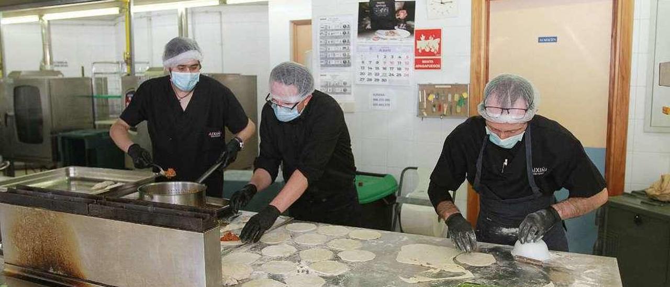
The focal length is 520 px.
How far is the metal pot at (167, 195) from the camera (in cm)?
236.7
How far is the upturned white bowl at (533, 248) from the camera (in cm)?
201.2
